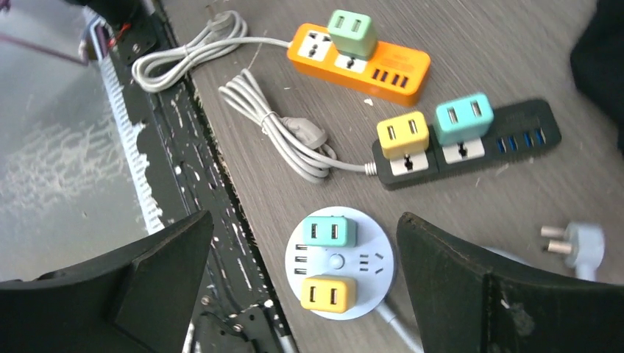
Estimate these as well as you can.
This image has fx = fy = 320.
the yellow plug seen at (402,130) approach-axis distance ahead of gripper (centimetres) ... 12
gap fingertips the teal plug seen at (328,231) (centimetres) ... 12
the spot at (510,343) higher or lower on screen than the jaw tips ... lower
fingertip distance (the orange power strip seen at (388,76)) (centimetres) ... 23
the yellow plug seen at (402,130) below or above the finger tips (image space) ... above
